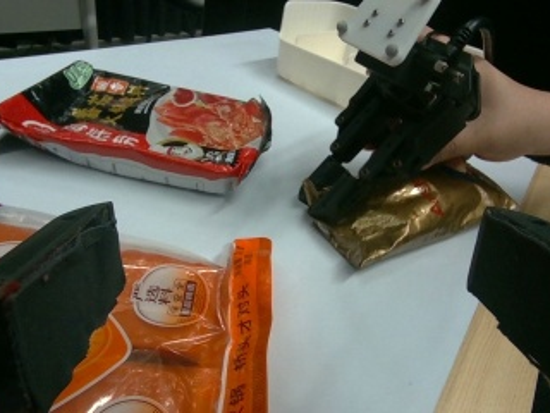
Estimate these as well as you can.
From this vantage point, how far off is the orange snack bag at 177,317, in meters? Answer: 0.171 meters
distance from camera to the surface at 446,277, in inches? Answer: 10.4 inches
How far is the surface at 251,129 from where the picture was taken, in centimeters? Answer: 31.1 centimeters
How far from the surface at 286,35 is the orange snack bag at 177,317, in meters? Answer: 0.433 meters
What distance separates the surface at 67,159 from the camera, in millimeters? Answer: 269 millimeters
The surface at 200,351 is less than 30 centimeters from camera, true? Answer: yes
